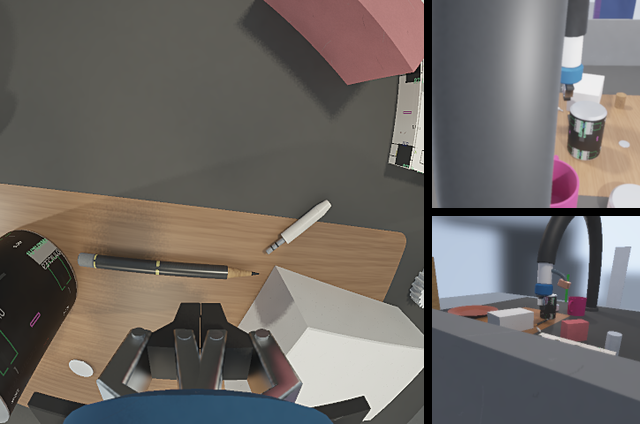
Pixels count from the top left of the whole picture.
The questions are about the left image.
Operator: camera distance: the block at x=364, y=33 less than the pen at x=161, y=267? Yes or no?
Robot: yes
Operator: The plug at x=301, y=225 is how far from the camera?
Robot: 15.9 centimetres
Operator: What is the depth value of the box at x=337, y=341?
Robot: 11.9 centimetres
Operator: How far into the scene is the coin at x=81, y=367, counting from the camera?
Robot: 19.6 centimetres
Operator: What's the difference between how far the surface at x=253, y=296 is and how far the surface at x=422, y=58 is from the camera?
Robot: 9.9 centimetres
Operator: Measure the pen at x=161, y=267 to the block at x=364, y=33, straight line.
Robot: 16.7 centimetres
